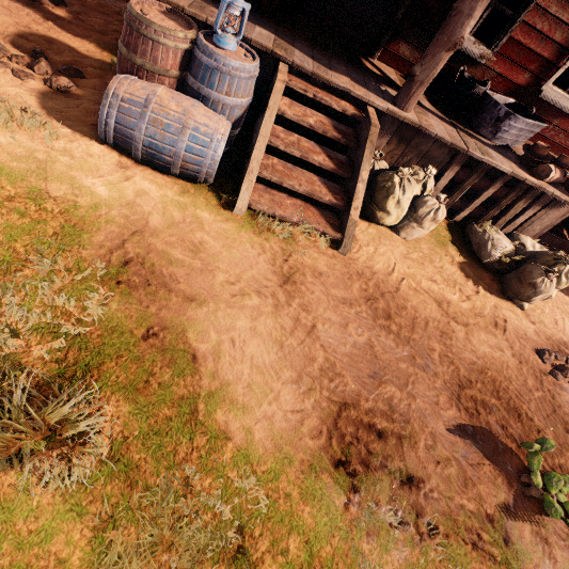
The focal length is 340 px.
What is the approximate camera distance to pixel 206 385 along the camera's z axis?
2199 mm

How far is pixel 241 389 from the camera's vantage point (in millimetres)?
2300

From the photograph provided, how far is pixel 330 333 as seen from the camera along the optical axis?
290 centimetres

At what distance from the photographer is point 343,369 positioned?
9.05 ft

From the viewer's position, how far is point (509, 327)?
14.0 feet

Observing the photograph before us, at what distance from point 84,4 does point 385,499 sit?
21.5 ft

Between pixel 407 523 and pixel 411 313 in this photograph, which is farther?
pixel 411 313

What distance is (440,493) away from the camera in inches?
102

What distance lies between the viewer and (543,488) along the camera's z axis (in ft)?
9.93

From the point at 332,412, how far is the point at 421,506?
84cm

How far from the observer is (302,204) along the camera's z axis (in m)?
3.60

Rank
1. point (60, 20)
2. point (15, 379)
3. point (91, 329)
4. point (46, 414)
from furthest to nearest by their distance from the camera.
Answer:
1. point (60, 20)
2. point (91, 329)
3. point (15, 379)
4. point (46, 414)

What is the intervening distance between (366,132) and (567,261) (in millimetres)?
3162

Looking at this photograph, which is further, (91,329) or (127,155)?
(127,155)

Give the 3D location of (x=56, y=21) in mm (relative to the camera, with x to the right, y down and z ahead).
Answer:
(-2724, -3131, 3765)

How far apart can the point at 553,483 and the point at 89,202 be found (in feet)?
13.6

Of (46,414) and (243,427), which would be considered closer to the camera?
(46,414)

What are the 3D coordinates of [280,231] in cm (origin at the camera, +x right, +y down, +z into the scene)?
(-5, -53, 330)

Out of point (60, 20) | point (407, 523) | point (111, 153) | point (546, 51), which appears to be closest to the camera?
point (407, 523)

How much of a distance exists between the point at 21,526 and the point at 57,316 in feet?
3.39

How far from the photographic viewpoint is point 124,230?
2.45 metres

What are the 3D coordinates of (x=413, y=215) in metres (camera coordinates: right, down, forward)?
(1.59, -0.88, 4.30)

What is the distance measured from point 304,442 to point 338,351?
0.79m
